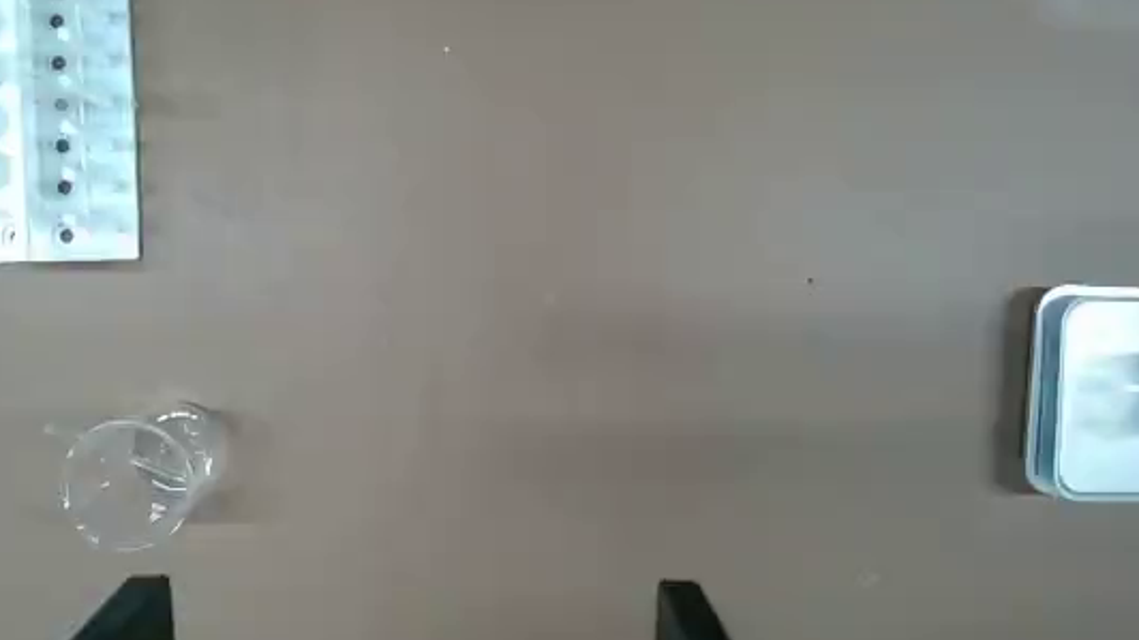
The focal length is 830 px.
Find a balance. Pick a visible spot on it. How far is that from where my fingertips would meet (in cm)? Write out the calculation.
Where the fingertips would meet: pixel (419, 593), depth ≈ 15.6 cm
Balance: pixel (1084, 392), depth ≈ 56.4 cm
Ahead = object depth − fingertip depth = 56.4 − 15.6 = 40.8 cm
Right of the fingertips ≈ 43.3 cm
Down from the fingertips ≈ -0.4 cm
Straight-line distance = √(ahead² + right² + down²) = √(40.8² + 43.3² + (-0.4)²) = 59.5 cm
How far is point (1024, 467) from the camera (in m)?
0.601
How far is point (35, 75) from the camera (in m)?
0.527
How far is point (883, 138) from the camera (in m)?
0.587
